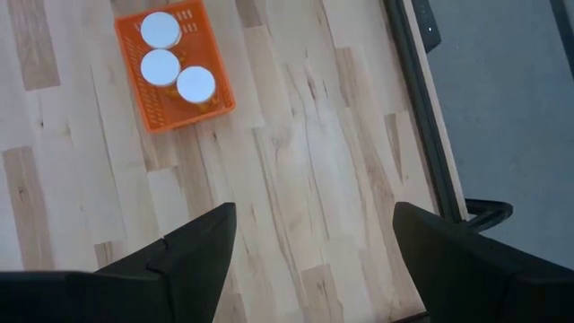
the white cap seen at x=195, y=81 width, estimated (millimetres)	45
camera depth of the small pill bottle seen at x=160, y=30 (millimetres)	350
the orange basket depth value (millimetres)	404
